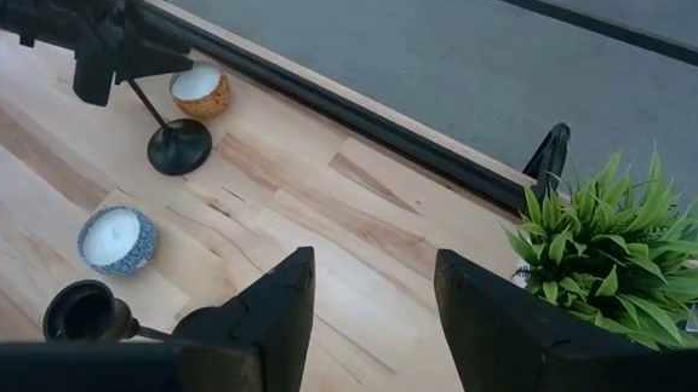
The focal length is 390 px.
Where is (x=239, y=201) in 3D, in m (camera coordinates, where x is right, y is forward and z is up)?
(-0.108, 0.383, -0.005)

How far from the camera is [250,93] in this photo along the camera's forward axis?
1.448 ft

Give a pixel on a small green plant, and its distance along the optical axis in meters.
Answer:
(606, 251), 0.217 meters

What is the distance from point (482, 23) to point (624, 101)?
1.978ft

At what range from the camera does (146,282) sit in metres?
0.35

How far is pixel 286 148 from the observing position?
0.41 metres

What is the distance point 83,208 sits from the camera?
39.0 centimetres

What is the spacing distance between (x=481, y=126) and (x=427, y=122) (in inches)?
7.45

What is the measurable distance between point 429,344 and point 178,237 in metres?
0.25

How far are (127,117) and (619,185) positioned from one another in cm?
46.6

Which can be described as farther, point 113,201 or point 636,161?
point 636,161

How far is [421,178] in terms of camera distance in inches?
15.03

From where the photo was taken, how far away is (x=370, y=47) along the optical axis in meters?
1.58

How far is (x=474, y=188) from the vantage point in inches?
14.54

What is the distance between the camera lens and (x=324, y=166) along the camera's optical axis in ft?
1.29

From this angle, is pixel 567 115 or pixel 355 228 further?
pixel 567 115

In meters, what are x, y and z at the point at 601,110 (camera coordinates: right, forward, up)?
(0.886, 1.390, 0.300)
